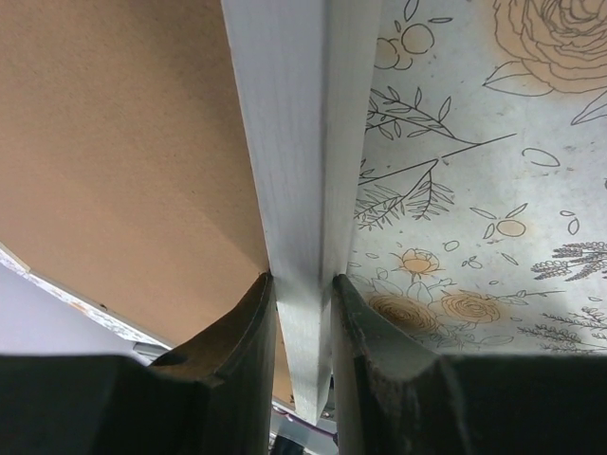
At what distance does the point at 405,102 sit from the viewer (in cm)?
12.1

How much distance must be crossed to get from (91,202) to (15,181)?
0.069 metres

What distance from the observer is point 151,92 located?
154 mm

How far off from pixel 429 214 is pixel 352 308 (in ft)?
0.218

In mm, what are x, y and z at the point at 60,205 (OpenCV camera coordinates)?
(-161, -15, 271)

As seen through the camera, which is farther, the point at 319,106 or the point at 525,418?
the point at 319,106

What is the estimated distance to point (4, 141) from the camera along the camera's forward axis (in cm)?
23.3

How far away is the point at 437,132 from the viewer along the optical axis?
0.410 feet

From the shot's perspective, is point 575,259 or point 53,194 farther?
point 53,194

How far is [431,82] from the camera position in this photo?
113 millimetres

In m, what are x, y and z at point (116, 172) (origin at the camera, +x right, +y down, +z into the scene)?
(-0.095, -0.028, 0.208)

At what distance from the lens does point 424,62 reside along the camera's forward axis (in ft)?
0.359

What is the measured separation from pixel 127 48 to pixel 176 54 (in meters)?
0.022

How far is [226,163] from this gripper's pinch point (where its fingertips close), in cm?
6.0

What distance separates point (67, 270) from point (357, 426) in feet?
1.266

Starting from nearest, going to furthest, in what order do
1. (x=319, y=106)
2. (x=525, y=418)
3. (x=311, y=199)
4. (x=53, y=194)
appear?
(x=525, y=418)
(x=319, y=106)
(x=311, y=199)
(x=53, y=194)

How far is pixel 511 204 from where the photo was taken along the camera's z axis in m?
0.135

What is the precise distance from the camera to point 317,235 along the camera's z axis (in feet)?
0.389

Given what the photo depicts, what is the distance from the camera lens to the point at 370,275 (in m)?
0.208

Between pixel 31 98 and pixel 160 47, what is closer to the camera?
pixel 160 47

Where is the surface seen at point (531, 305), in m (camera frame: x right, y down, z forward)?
(0.098, 0.034, 0.175)

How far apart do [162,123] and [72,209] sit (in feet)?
0.467

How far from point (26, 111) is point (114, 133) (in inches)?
2.15

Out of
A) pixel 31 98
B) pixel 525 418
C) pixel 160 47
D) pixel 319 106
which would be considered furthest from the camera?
pixel 31 98

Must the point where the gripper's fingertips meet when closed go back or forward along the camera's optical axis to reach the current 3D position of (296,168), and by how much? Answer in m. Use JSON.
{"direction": "back", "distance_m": 0.049}

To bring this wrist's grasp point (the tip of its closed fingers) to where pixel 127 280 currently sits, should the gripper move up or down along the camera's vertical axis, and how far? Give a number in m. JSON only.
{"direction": "down", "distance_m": 0.023}

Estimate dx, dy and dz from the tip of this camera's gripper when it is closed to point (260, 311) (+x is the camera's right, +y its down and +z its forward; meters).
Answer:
(-0.011, 0.001, -0.045)
